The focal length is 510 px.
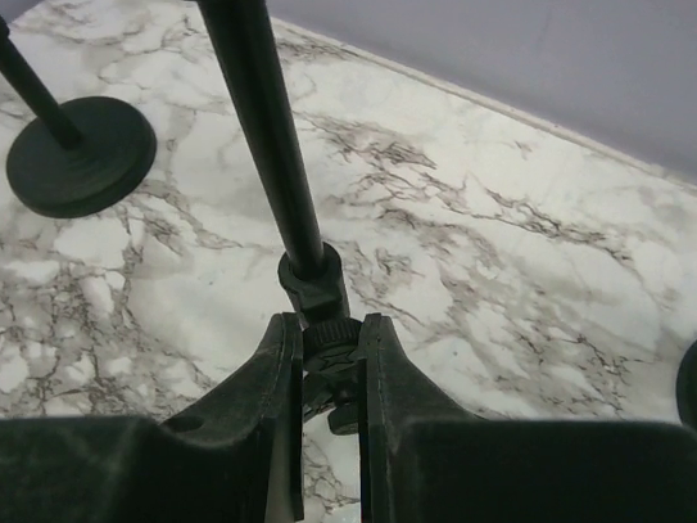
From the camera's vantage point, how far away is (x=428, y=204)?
34.8 cm

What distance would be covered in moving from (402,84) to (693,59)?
200 mm

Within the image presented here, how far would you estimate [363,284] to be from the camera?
1.056 feet

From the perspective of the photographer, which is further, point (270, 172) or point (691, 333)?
point (691, 333)

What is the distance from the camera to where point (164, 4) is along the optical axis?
48.4 cm

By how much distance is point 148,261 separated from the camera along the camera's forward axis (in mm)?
343

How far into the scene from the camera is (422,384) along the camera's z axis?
0.091m

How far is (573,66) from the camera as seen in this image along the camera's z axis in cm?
33.9

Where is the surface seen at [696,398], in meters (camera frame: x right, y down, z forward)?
(0.184, 0.073, 0.260)

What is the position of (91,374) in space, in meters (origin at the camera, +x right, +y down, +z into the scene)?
(-0.155, 0.068, 0.306)

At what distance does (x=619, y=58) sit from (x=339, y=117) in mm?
197

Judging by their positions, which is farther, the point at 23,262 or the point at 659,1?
the point at 23,262

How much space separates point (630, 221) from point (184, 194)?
1.020 feet

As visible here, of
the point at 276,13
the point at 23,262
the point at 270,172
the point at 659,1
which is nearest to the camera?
the point at 270,172

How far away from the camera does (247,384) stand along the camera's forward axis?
0.305 ft

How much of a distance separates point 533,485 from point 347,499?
25.6 cm

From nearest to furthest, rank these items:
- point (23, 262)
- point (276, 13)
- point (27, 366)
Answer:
point (27, 366) → point (23, 262) → point (276, 13)

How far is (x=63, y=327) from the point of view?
324 mm

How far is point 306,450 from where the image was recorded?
0.354 feet

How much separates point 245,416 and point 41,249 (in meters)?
0.342

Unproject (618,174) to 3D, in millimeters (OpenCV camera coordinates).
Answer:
(190, -62, 349)

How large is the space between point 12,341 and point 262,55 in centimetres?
32.3

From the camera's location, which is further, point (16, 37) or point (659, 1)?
point (16, 37)
